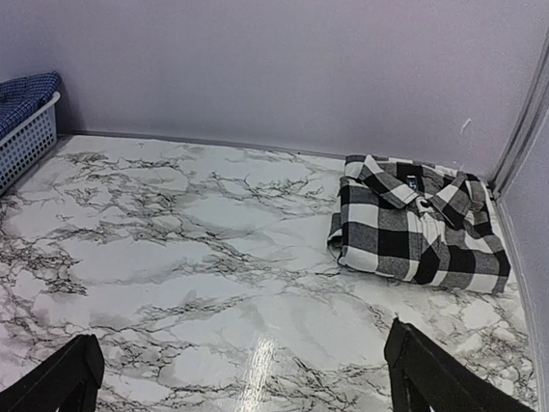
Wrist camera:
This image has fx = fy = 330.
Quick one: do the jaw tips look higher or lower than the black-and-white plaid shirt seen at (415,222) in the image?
lower
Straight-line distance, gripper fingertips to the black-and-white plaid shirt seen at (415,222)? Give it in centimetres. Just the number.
33.4
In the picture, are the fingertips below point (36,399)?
no
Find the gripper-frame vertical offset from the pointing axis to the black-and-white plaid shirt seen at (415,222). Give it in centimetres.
down 10.2
